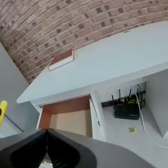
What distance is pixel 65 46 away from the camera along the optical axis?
30.51 inches

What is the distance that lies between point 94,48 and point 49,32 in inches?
17.87

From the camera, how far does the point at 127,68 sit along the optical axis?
252mm

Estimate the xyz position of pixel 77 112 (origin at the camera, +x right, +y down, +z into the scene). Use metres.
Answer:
(-0.032, 0.161, 0.496)

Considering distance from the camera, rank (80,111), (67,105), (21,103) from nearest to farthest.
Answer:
(67,105), (80,111), (21,103)

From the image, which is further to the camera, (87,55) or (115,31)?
(115,31)

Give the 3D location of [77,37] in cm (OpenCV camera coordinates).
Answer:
(-3.6, -41.1, 74.4)

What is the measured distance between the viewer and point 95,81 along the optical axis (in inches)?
10.20

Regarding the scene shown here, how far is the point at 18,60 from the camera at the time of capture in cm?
78.8

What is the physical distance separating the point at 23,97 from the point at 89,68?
1.094 ft

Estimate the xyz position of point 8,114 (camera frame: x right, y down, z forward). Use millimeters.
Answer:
(-615, 271, 502)

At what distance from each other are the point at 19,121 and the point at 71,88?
72.3cm

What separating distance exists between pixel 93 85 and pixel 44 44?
27.11 inches

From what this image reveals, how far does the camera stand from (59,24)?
0.67 metres

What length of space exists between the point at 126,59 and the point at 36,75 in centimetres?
92.9

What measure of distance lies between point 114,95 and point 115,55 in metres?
0.71

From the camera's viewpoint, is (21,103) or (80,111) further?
(21,103)

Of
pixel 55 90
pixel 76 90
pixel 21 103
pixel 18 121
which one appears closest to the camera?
pixel 55 90

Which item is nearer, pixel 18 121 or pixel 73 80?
pixel 73 80

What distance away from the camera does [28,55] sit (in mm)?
774

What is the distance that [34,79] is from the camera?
931mm

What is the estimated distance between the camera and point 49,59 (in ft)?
2.69

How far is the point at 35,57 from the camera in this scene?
797 millimetres
